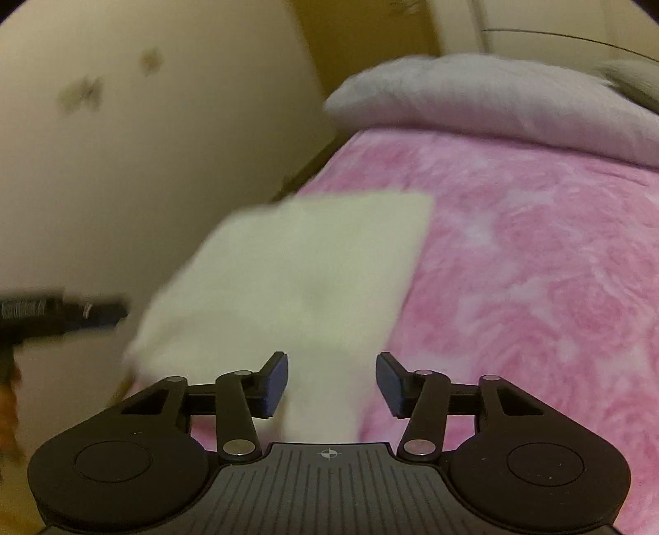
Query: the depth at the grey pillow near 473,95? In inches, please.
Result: 17.3 inches.
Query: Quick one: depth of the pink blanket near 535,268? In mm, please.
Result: 232 millimetres.
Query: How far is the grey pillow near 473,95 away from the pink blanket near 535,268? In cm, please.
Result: 40.3 centimetres.
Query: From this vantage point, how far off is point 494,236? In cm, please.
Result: 27.4 centimetres.
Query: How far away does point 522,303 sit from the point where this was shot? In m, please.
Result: 0.214 metres.
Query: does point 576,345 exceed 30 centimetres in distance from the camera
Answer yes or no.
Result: No.
